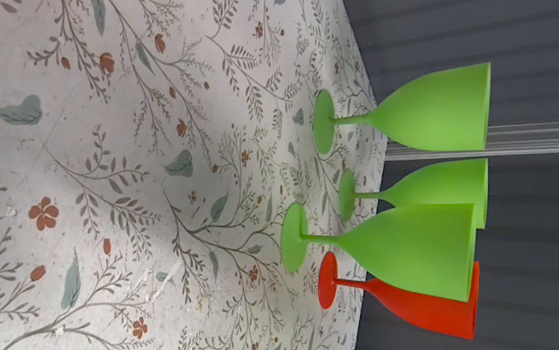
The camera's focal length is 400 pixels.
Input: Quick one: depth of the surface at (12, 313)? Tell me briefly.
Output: Its depth is about 167 mm.
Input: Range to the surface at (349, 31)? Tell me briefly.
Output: Its depth is about 658 mm.
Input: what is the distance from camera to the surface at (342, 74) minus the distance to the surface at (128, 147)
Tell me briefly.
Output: My estimate is 391 mm.
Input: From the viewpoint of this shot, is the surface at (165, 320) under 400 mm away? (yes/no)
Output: yes
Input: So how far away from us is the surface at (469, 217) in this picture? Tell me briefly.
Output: 401 mm or so.
